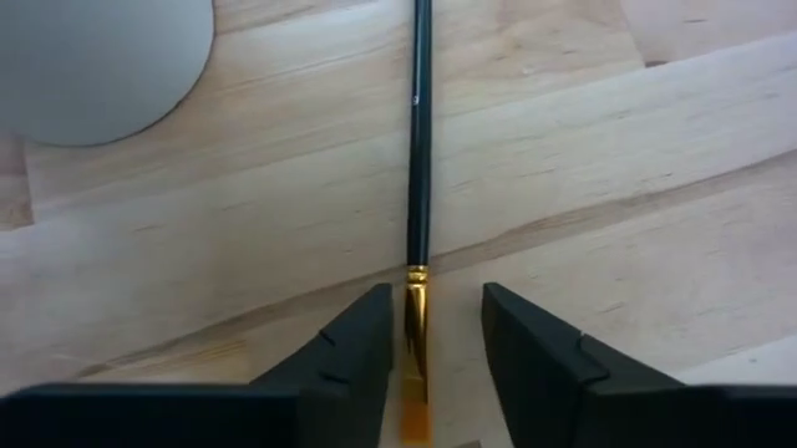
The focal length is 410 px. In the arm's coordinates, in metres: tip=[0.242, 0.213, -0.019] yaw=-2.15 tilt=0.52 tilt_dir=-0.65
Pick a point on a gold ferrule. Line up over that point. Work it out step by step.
Gold ferrule: at (415, 305)
Spot straight below the gripper: (435, 298)
Offset right in the image ≈ -0.006 m
Offset up in the image ≈ -0.002 m
Image right, in the arm's axes = (cos(yaw), sin(yaw)) = (cos(-2.15), sin(-2.15)) = (-0.547, -0.837)
Image up, in the arm's axes = (-sin(yaw), cos(yaw)) = (0.837, -0.547)
Move = offset right × image right + offset up × image up = -0.006 × (-0.547, -0.837) + (-0.002) × (0.837, -0.547) = (0.002, 0.006) m
Target = tip + move = (0.242, 0.213) + (0.002, 0.006) = (0.244, 0.219) m
Length of the move = √(0.002² + 0.006²) = 0.006 m
Lined up before the move (within 0.02 m)? 0.006 < 0.02, so yes
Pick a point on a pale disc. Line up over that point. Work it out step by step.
Pale disc: at (101, 62)
Spot straight below the gripper: (435, 298)
Offset right in the image ≈ -0.104 m
Offset up in the image ≈ 0.073 m
Image right, in the arm's axes = (cos(yaw), sin(yaw)) = (cos(-2.15), sin(-2.15)) = (-0.547, -0.837)
Image up, in the arm's axes = (-sin(yaw), cos(yaw)) = (0.837, -0.547)
Move = offset right × image right + offset up × image up = -0.104 × (-0.547, -0.837) + 0.073 × (0.837, -0.547) = (0.118, 0.047) m
Target = tip + move = (0.242, 0.213) + (0.118, 0.047) = (0.360, 0.260) m
Length of the move = √(0.118² + 0.047²) = 0.127 m
Lined up before the move (within 0.02 m)? 0.127 ≥ 0.02, so no
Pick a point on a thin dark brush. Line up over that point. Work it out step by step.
Thin dark brush: at (419, 148)
Spot straight below the gripper: (435, 298)
Offset right in the image ≈ -0.004 m
Offset up in the image ≈ 0.045 m
Image right, in the arm's axes = (cos(yaw), sin(yaw)) = (cos(-2.15), sin(-2.15)) = (-0.547, -0.837)
Image up, in the arm's axes = (-sin(yaw), cos(yaw)) = (0.837, -0.547)
Move = offset right × image right + offset up × image up = -0.004 × (-0.547, -0.837) + 0.045 × (0.837, -0.547) = (0.040, -0.021) m
Target = tip + move = (0.242, 0.213) + (0.040, -0.021) = (0.282, 0.192) m
Length of the move = √(0.040² + (-0.021)²) = 0.045 m
Lined up before the move (within 0.02 m)? 0.045 ≥ 0.02, so no
